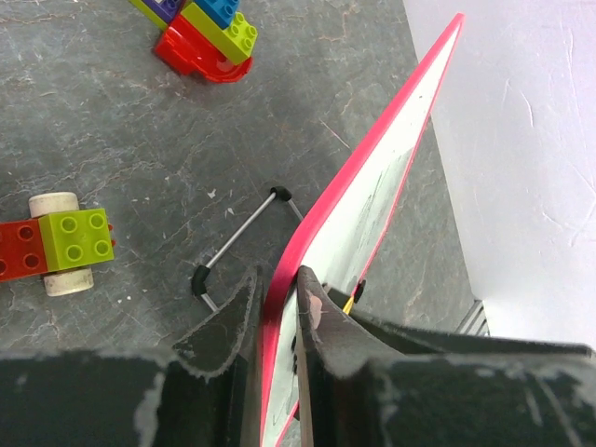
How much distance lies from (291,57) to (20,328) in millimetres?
398

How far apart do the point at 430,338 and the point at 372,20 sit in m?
0.617

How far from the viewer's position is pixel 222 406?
5.1 cm

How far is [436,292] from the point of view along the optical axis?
71.3 centimetres

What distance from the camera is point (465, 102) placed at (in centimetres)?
80.7

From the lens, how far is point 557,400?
0.107 feet

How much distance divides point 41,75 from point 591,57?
804 mm

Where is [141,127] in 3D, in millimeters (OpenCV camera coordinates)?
(-126, -77, 317)

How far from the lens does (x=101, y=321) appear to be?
0.272 metres

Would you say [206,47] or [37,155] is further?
[206,47]

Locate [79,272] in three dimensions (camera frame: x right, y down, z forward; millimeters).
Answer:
(-134, 30, 242)

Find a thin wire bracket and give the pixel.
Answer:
(242, 228)

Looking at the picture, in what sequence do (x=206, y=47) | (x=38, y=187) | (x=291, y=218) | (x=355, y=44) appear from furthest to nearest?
(x=355, y=44) → (x=291, y=218) → (x=206, y=47) → (x=38, y=187)

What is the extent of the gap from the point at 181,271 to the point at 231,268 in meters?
0.054

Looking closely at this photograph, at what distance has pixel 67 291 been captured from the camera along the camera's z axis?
0.783 feet

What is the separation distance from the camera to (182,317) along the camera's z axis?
32.2 centimetres

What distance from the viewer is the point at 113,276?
0.284m

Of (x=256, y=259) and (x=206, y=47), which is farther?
(x=256, y=259)
